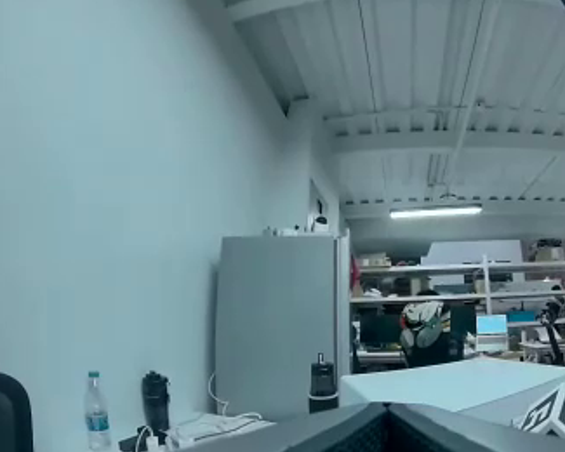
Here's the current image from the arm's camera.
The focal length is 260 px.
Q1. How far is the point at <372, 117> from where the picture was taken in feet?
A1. Approximately 7.5 ft

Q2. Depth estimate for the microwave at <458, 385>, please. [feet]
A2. Approximately 1.2 ft

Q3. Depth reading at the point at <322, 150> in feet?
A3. Approximately 7.6 ft

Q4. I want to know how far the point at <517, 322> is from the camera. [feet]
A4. Approximately 7.5 ft

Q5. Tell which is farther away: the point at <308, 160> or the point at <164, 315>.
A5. The point at <308, 160>

